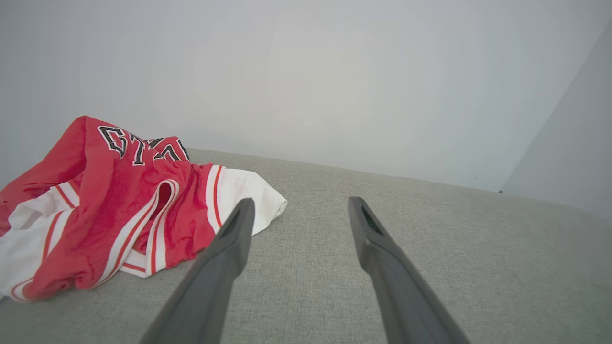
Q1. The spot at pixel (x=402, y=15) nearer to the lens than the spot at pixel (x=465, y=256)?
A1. Nope.

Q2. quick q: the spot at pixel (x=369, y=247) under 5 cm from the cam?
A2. Nope.

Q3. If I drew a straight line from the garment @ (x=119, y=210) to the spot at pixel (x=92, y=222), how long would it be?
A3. 2.5 cm.

